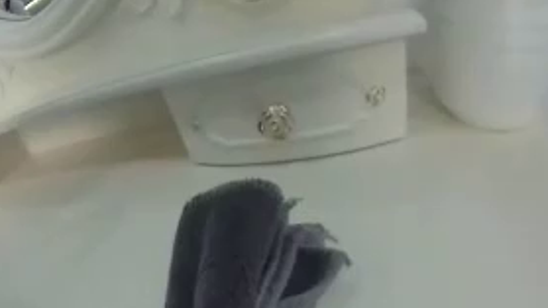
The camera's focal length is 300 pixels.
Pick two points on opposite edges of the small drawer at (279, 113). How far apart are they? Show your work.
Real size ≈ 16.5 cm
Edges: (182, 133), (403, 89)
Size in pixels = √((403 - 182)² + (133 - 89)²) = 225 px
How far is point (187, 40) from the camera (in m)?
0.30
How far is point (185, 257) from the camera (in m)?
0.11
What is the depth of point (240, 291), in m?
0.10
